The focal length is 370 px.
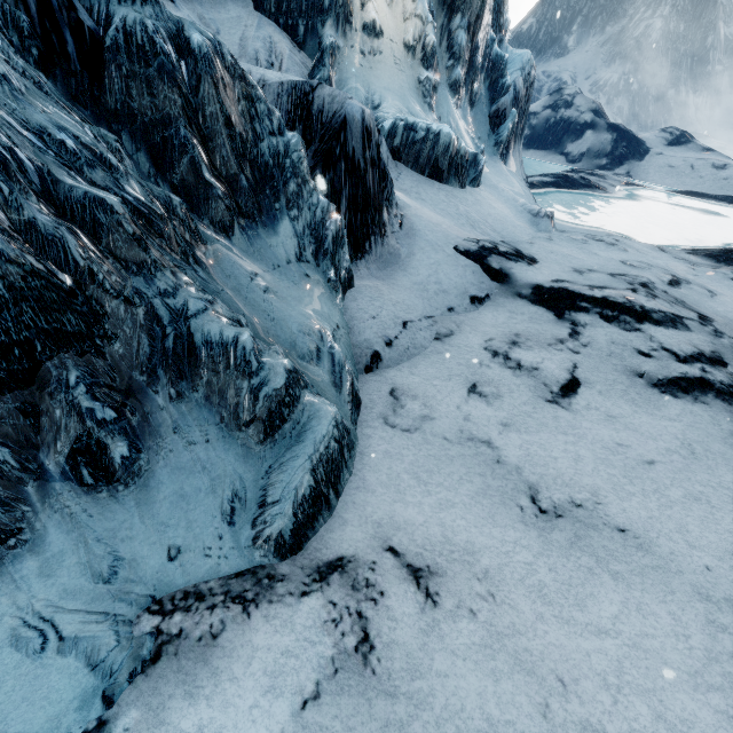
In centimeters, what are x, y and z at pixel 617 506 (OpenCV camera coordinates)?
(294, 164, 429)

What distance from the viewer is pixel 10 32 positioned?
3574 millimetres

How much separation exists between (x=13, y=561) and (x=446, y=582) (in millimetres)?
3409

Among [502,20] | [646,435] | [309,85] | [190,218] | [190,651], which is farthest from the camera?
[502,20]

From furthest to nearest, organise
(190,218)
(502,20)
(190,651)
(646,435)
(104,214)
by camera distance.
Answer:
(502,20) → (646,435) → (190,218) → (104,214) → (190,651)

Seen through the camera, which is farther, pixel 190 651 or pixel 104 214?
pixel 104 214

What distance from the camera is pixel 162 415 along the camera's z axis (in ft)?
10.9

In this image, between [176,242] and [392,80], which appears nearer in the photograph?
[176,242]

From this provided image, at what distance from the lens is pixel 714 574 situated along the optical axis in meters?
3.77

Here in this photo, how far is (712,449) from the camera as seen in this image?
5.28 meters

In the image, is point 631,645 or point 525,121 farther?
point 525,121

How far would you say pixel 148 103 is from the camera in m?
4.13

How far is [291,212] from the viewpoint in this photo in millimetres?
5492

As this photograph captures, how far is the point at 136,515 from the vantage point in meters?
3.08

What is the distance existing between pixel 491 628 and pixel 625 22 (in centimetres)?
10175

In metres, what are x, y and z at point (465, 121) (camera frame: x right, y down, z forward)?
(4.11, -10.15, 15.21)

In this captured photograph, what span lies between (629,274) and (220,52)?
10870 millimetres

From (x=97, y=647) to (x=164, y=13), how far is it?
20.5 feet

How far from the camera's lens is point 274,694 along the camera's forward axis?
255 centimetres

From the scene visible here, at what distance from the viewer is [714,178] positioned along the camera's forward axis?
106ft

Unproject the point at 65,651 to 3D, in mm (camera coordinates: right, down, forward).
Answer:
(-2027, 1919, 2471)

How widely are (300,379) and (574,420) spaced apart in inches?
159

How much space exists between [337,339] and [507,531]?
3195 mm
